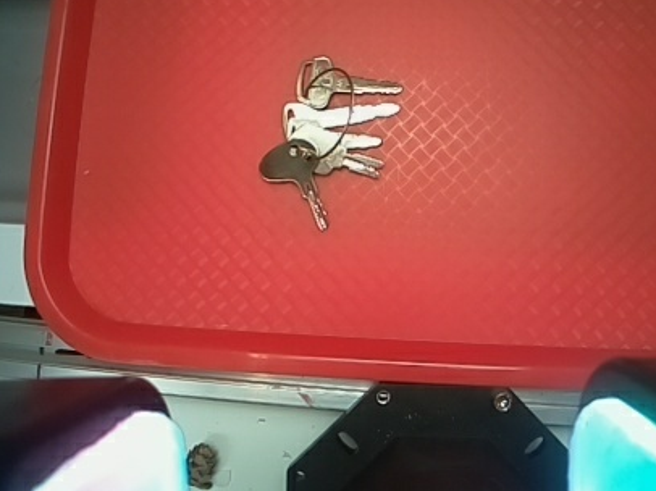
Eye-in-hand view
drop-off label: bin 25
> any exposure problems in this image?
Yes, blown-out highlights on some keys and the fingertips
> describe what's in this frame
A bunch of keys on a ring lies on a textured red tray, with parts of the gripper visible along the bottom edge.
> Measure how far the surface at (172, 270) and the red tray at (113, 291) are from each other. In inches, please.
1.4 inches
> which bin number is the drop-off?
The drop-off is bin 25.
> Please report the distance between the lens and the surface at (233, 436). In inches, please.
11.5 inches
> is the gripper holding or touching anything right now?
No, the gripper doesn't appear to be holding anything.
